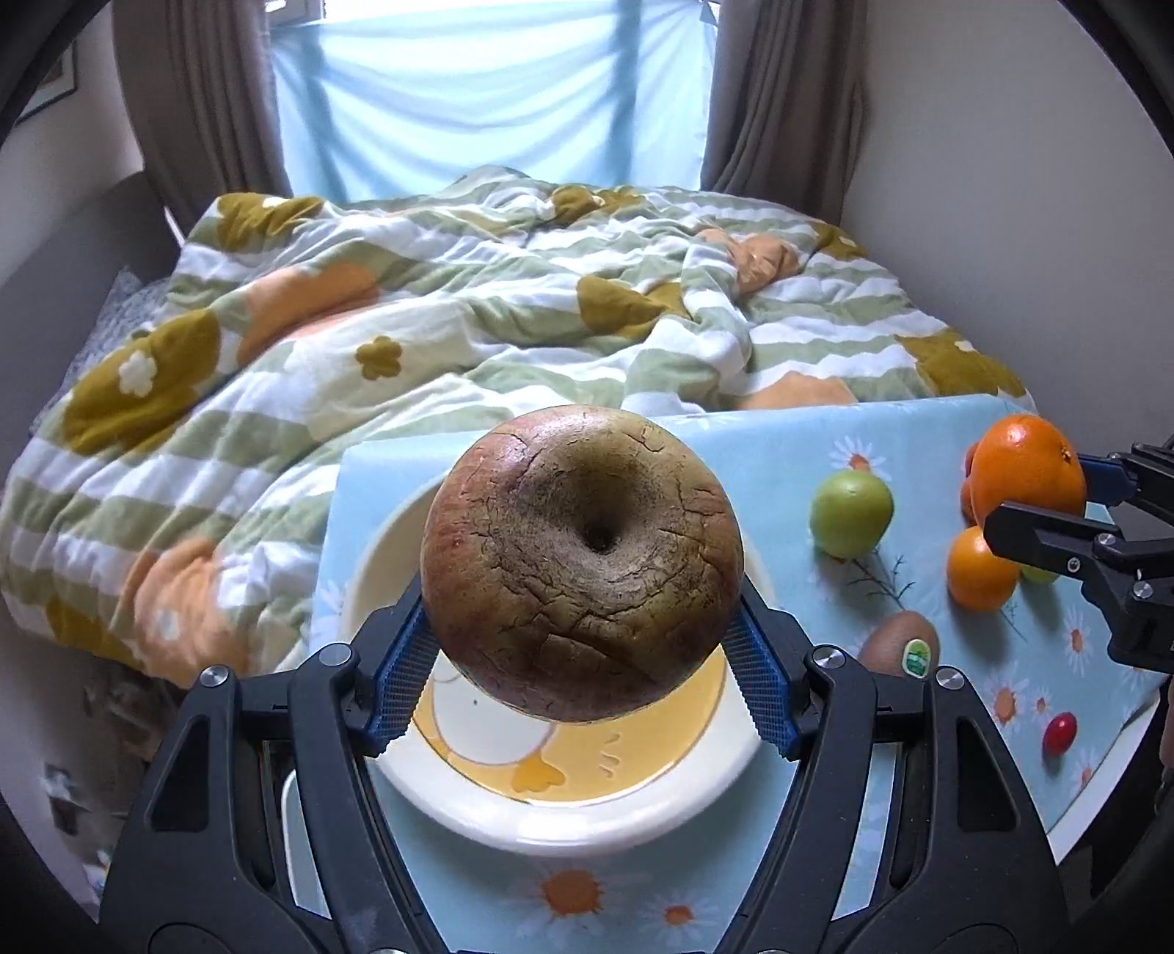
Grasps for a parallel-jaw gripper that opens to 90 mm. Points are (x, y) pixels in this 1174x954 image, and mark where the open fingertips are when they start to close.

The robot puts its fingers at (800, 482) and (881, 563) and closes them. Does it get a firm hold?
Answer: Yes

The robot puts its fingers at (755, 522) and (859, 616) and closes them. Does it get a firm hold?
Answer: No

